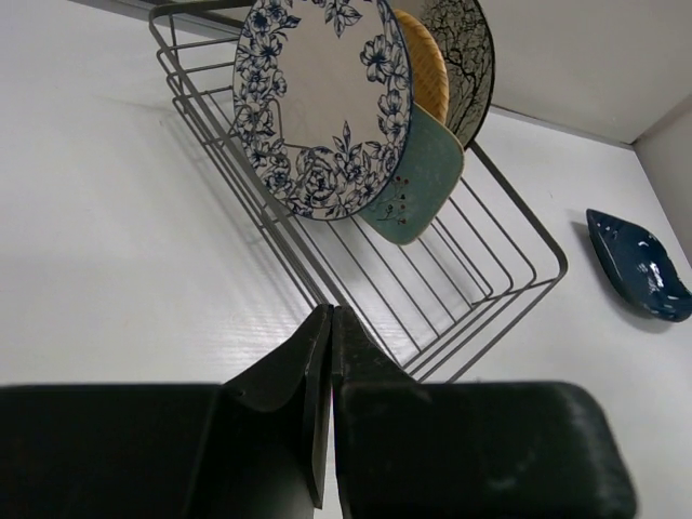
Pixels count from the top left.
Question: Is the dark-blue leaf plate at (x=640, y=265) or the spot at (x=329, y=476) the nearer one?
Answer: The spot at (x=329, y=476).

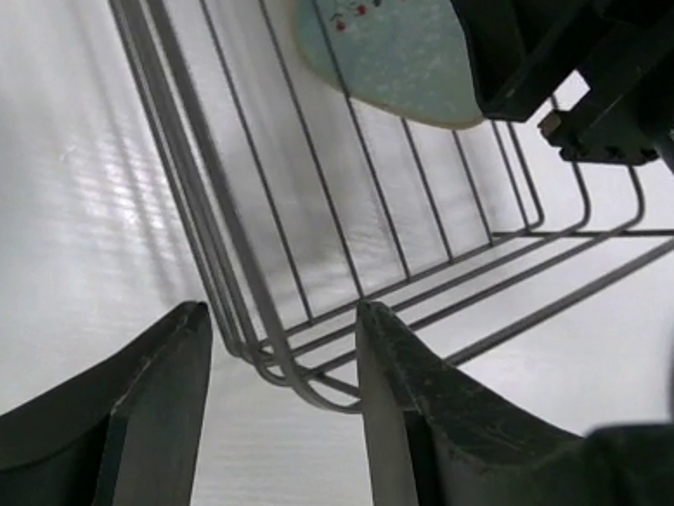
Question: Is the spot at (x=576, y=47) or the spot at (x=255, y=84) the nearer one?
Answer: The spot at (x=576, y=47).

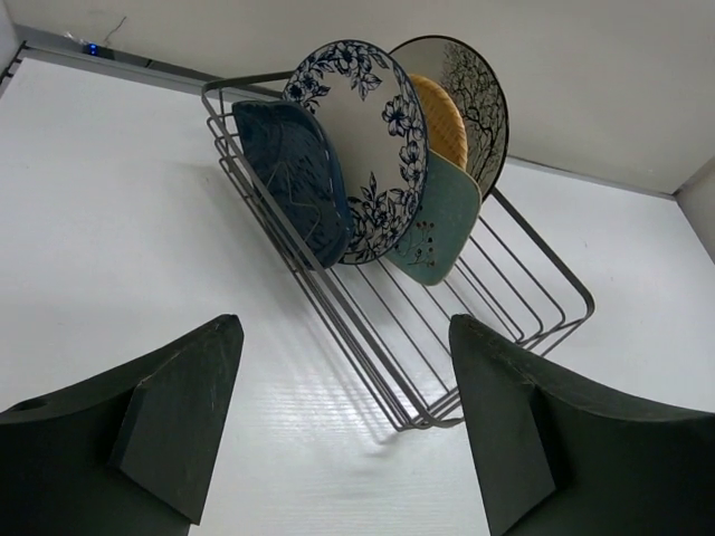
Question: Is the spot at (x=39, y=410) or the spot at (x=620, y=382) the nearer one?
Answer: The spot at (x=39, y=410).

